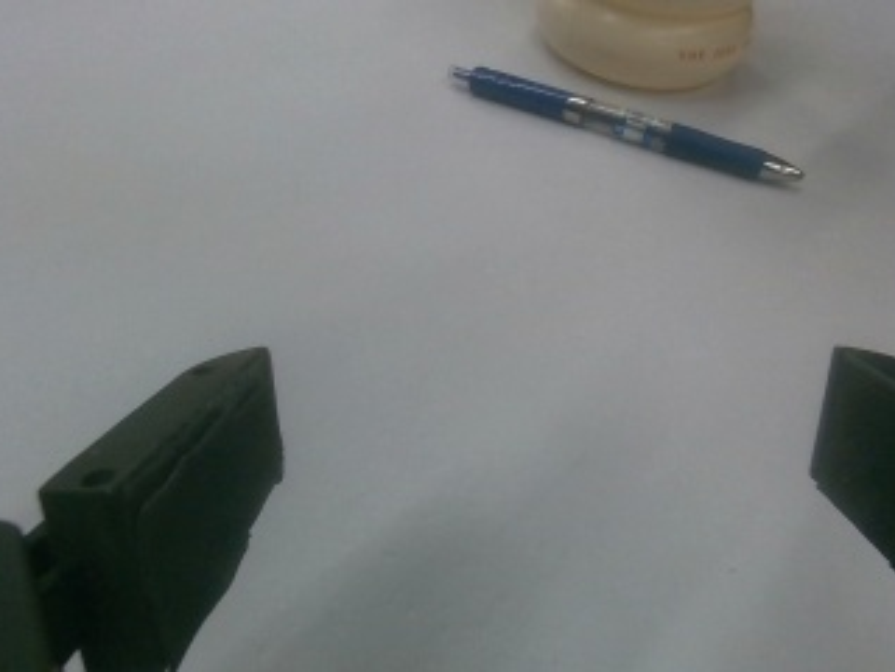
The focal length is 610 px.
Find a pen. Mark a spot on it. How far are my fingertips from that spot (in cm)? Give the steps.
Where the fingertips would meet: pixel (536, 376), depth ≈ 11.4 cm
Pen: pixel (625, 127), depth ≈ 24.5 cm
Forward = object depth − fingertip depth = 24.5 − 11.4 = 13.1 cm
Right of the fingertips ≈ 4.7 cm
Down from the fingertips ≈ -9.2 cm
Straight-line distance = √(forward² + right² + down²) = √(13.1² + 4.7² + (-9.2)²) = 16.7 cm
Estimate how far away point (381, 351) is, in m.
0.17
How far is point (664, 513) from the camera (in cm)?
14.7
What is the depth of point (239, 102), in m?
0.24
